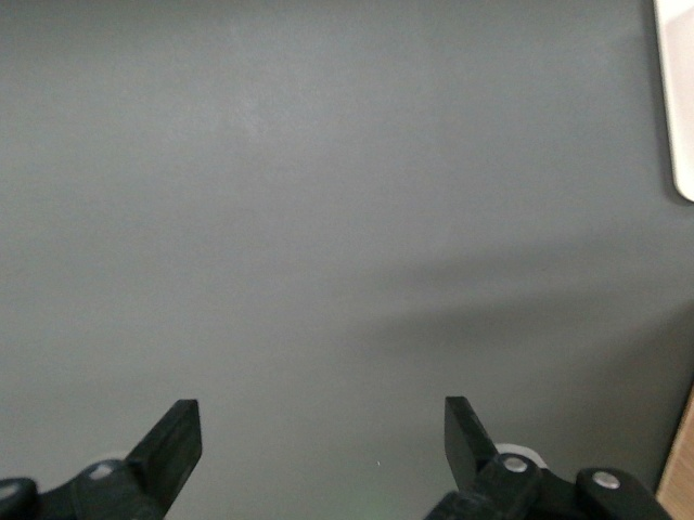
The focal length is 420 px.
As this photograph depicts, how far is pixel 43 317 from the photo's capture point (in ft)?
1.830

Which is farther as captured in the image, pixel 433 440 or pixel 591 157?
pixel 433 440

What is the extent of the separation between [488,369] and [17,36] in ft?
2.266

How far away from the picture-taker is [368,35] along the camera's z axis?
18.33 inches

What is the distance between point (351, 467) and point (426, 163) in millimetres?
429

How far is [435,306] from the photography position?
53.5 cm

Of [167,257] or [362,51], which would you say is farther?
[167,257]

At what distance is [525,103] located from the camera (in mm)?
476

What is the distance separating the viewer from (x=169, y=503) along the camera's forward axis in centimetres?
12.2

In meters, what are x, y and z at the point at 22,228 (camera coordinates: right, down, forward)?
(-0.416, -0.048, 0.530)

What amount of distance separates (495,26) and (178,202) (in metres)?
0.418

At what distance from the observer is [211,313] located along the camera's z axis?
1.799 feet

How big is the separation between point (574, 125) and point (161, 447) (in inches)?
20.53

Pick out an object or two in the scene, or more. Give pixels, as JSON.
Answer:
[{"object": "tray", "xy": [679, 96]}]

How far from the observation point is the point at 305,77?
1.568 feet

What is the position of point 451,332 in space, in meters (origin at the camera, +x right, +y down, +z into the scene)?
(0.131, 0.086, 0.542)

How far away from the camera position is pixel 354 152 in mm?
495
